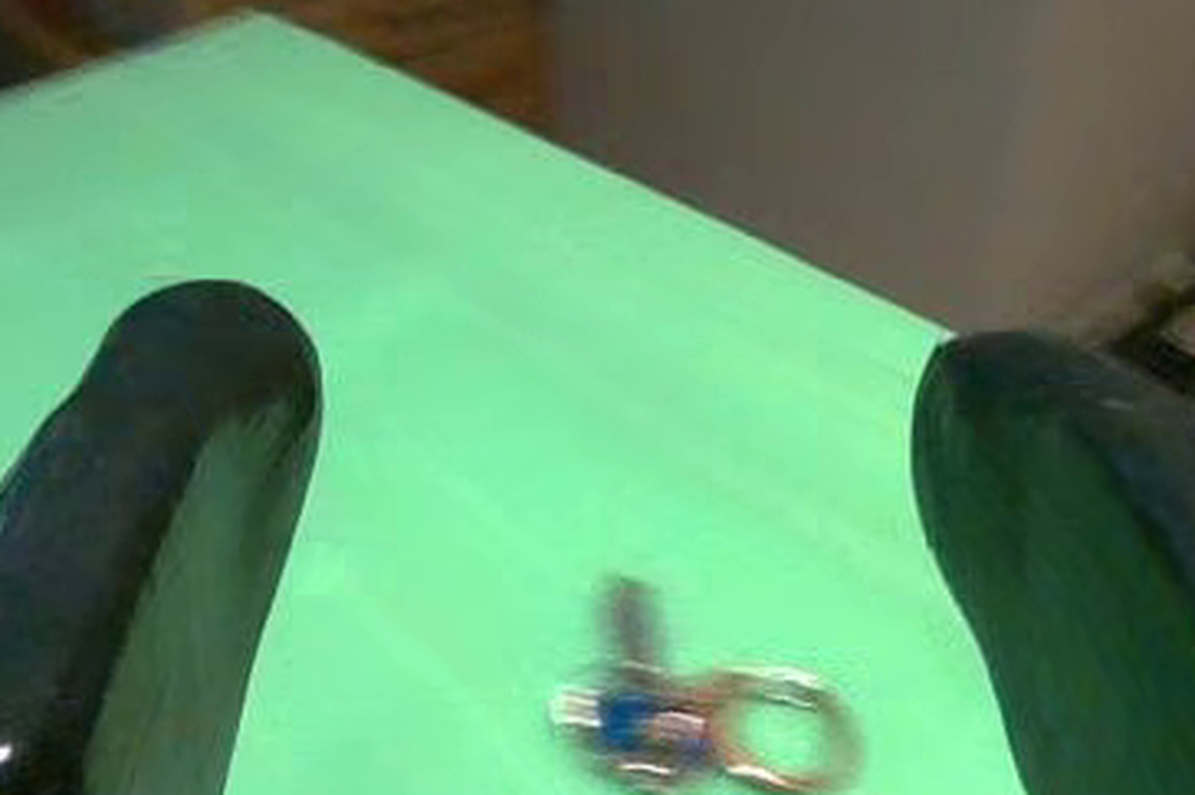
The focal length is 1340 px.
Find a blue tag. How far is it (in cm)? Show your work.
Location: (625, 721)
Opposite edges: (595, 718), (703, 732)
Apparent size = sqrt((703 - 595)^2 + (732 - 718)^2) = 109 px
Actual size ≈ 1.9 cm
Distance = focal length * actual size / apparent size = 1340 * 1.9 / 109 = 23.4 cm
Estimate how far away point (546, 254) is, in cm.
38.4
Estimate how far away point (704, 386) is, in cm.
32.8
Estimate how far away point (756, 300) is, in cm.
36.2
